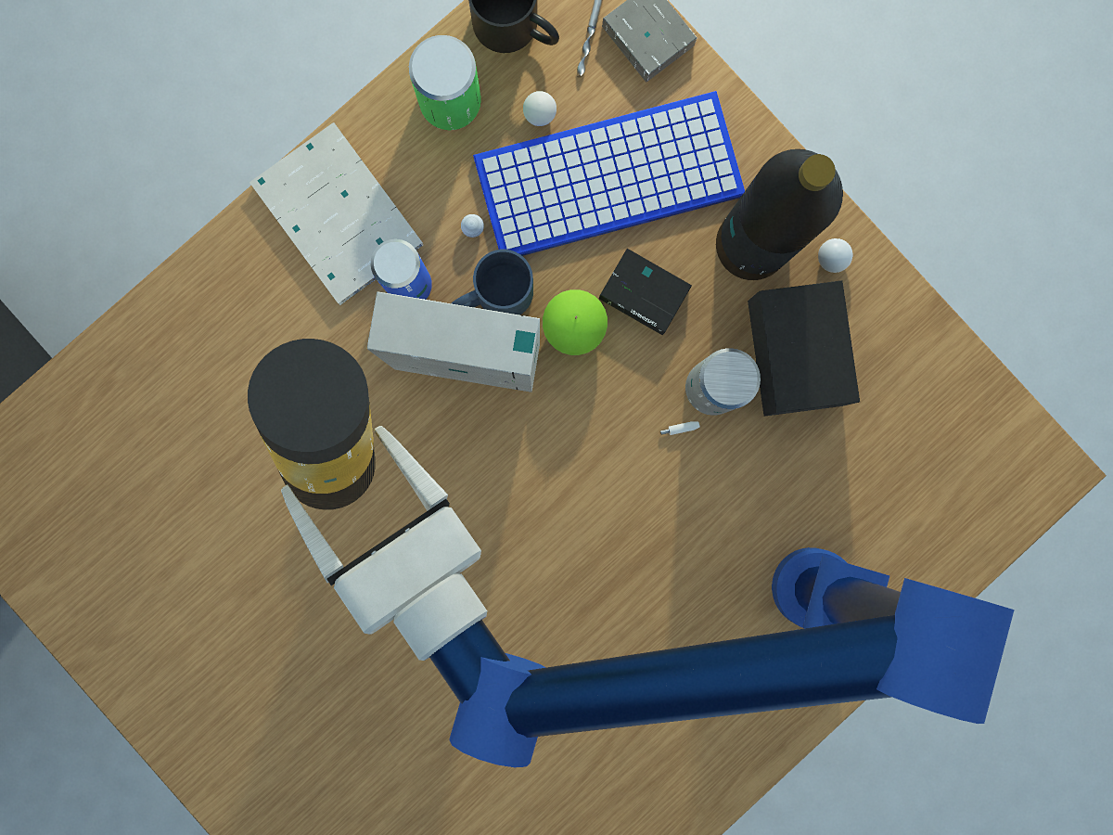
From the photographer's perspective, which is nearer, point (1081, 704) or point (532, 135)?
point (532, 135)

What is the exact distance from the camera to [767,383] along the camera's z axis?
1.241 meters

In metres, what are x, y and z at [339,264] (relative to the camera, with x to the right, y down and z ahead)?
(-0.256, -0.180, 1.272)

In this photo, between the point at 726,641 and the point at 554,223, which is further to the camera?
the point at 554,223

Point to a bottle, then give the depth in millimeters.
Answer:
(315, 421), 799 millimeters

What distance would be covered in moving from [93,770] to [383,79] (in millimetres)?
1570

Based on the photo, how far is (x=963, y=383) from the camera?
1.289m

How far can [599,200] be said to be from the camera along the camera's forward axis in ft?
4.193

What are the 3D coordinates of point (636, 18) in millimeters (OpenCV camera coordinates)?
(95, -473, 1282)

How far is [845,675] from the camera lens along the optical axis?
73.2cm

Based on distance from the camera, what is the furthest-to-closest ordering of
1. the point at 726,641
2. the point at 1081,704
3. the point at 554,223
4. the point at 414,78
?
the point at 1081,704 → the point at 554,223 → the point at 414,78 → the point at 726,641

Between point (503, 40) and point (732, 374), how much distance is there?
47.9cm

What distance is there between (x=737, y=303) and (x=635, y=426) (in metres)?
0.191

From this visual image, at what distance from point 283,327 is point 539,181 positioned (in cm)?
34.9

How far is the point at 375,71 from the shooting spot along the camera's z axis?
2.239 metres

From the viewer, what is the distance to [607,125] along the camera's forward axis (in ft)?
4.220

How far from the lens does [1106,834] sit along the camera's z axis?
2173mm

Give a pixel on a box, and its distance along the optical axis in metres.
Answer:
(645, 291), 1.262 metres

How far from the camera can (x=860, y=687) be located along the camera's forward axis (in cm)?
73.1
